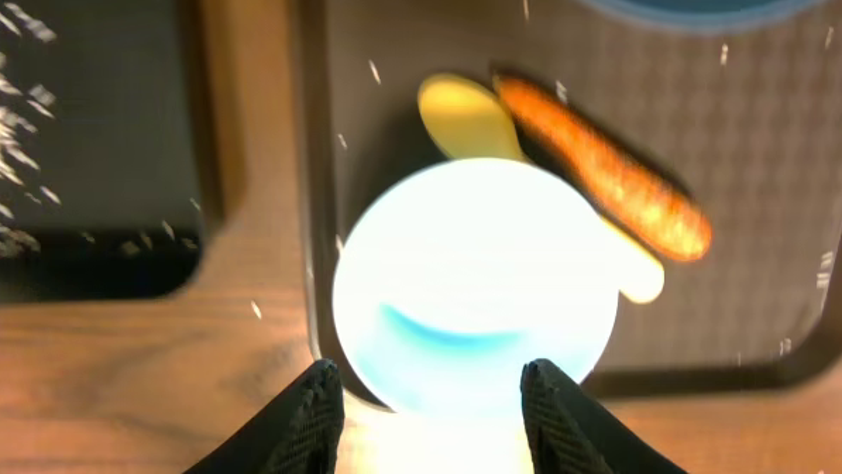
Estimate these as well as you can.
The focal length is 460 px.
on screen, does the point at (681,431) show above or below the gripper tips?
In the camera image, the point at (681,431) is below the gripper tips.
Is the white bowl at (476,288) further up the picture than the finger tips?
Yes.
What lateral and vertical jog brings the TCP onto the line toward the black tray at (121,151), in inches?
That's 5.5 in to the left and 0.3 in up.
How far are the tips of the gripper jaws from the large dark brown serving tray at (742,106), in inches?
roughly 8.8 in
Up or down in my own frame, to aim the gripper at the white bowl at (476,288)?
In gripper coordinates, the vertical direction toward the white bowl at (476,288) is down.
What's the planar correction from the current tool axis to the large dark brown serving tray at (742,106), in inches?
To center the large dark brown serving tray at (742,106) on the tool axis, the gripper moves 6.2 in to the right and 0.9 in up.
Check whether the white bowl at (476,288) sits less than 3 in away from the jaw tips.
No
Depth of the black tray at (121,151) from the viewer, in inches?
I'd say 8.3 in.
